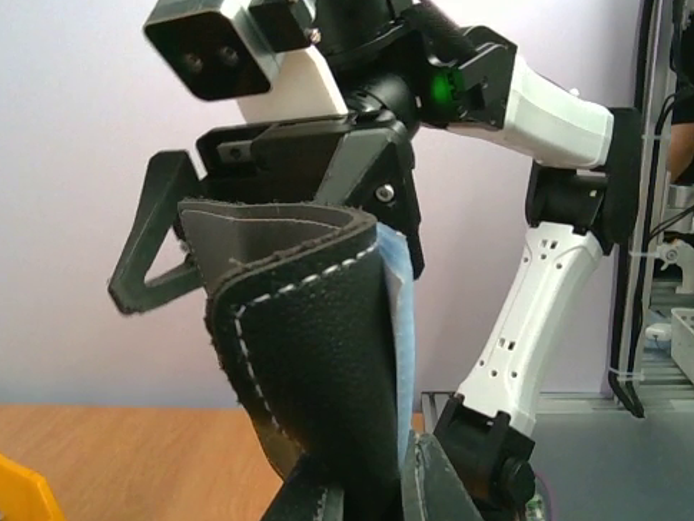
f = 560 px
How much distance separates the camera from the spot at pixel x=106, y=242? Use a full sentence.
The distance between the lens and the spot at pixel x=106, y=242 is 801 millimeters.
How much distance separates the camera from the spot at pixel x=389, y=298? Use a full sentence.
The distance between the lens and the spot at pixel x=389, y=298 is 75 millimeters.
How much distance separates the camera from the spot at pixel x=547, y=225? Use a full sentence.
The distance between the lens and the spot at pixel x=547, y=225 is 494 millimeters.
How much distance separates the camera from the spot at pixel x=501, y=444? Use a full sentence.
The distance between the lens and the spot at pixel x=501, y=444 is 460 millimeters.
